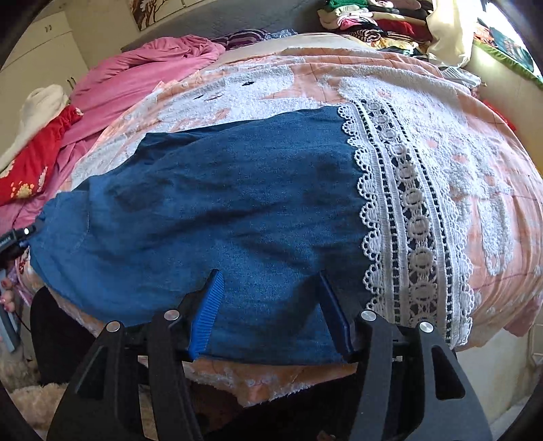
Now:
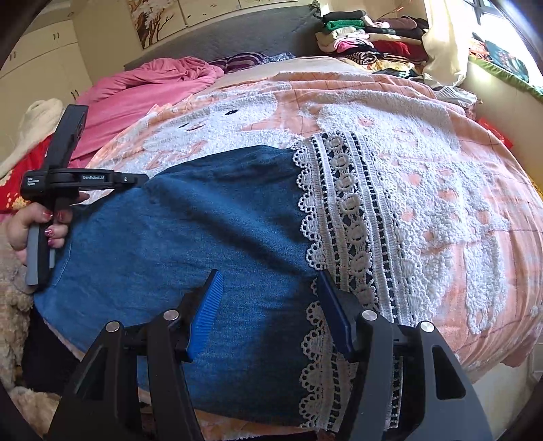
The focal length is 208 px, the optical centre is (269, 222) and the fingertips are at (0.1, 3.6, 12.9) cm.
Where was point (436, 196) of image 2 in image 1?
[451, 159]
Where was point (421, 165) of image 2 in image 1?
[436, 133]
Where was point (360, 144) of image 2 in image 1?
[394, 109]
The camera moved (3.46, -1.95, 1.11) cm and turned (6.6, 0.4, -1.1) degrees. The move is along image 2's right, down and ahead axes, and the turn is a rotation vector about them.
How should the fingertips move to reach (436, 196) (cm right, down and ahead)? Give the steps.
In image 1: (451, 159)
Lens distortion: too large to triangulate
Depth by eye ≈ 12.5 cm
Right of the camera ≈ 13.2 cm
Down from the camera ≈ -2.1 cm
From the fingertips = (right, down, depth) − fingertips = (13.2, -2.1, 12.5) − (0.1, 3.6, 12.9) = (13.1, -5.7, -0.4) cm
Between the fingers? no
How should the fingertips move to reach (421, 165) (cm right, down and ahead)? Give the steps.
In image 1: (436, 133)
Lens distortion: too large to triangulate
Depth by eye ≈ 15.5 cm
Right of the camera ≈ 14.6 cm
Down from the camera ≈ -5.6 cm
From the fingertips = (right, down, depth) − fingertips = (14.6, -5.6, 15.5) − (0.1, 3.6, 12.9) = (14.5, -9.2, 2.6) cm
Between the fingers? no
